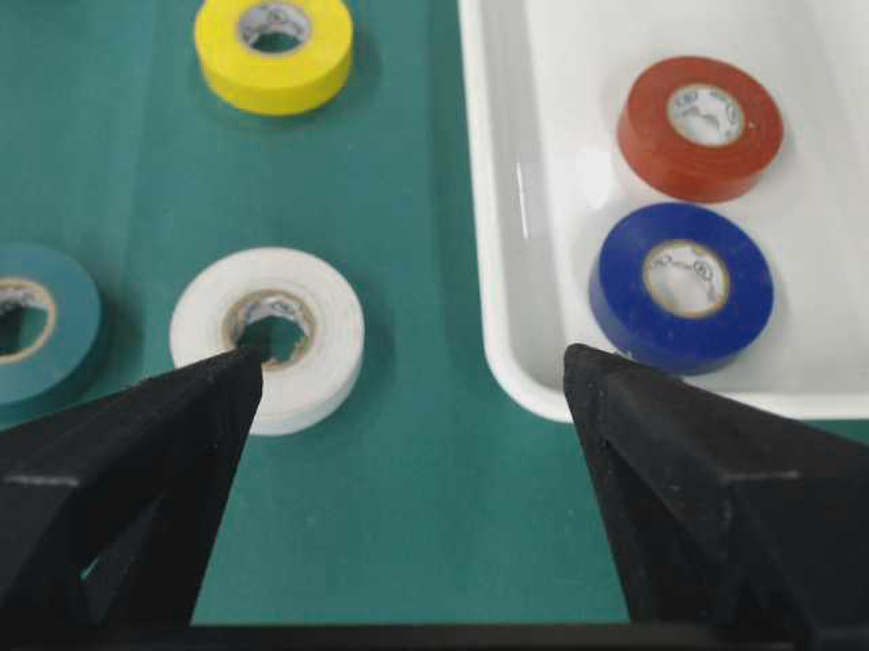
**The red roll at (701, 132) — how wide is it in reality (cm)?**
6.9 cm

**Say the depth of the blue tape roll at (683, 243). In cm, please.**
37.4 cm

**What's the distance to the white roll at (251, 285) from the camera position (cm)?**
35.3 cm

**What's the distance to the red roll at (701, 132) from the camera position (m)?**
0.421 m

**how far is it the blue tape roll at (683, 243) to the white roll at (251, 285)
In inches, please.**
7.1 in

